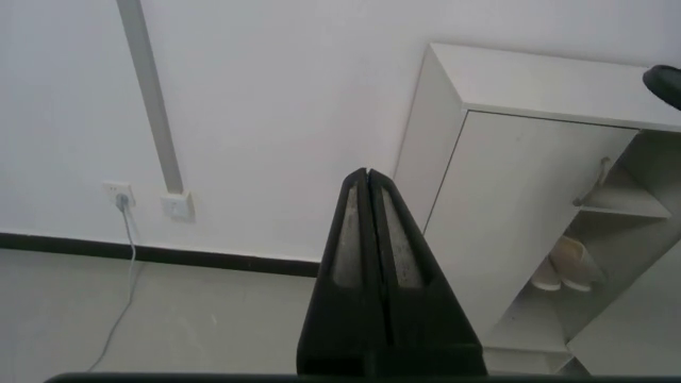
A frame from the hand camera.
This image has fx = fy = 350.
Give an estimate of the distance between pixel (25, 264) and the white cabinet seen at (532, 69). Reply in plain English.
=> Approximately 130.6 centimeters.
